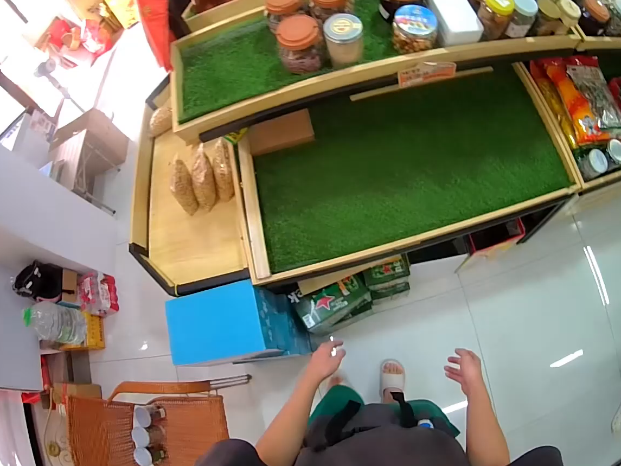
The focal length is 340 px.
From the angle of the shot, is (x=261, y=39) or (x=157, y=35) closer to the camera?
(x=157, y=35)

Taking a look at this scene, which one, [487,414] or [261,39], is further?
[261,39]

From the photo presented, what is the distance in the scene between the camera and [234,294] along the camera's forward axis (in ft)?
3.44

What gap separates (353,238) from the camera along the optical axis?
1.06m

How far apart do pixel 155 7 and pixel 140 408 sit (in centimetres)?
134.3

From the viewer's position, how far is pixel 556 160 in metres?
0.99

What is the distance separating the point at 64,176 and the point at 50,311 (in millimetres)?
905

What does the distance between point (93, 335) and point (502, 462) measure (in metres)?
2.18

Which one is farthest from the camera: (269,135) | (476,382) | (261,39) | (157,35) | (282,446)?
(269,135)

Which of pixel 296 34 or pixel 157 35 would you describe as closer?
pixel 296 34

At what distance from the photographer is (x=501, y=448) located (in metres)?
0.41

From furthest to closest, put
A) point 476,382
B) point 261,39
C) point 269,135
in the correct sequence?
point 269,135 > point 261,39 > point 476,382

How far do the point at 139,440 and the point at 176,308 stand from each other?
63.3 cm

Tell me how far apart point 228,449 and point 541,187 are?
1.20m

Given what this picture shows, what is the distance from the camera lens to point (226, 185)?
3.813 feet

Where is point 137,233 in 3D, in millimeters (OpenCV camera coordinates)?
(-726, 5, 1269)

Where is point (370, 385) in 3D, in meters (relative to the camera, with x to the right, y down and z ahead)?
(0.279, 0.738, 1.474)

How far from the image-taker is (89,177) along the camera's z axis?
239.8cm

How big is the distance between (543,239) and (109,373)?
2.76 m

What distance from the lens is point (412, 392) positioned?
1501 mm

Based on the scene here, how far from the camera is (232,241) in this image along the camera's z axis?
1216 millimetres

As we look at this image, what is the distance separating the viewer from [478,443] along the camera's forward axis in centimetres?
44.1

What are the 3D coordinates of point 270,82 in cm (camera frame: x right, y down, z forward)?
(-10.4, -37.6, 77.2)
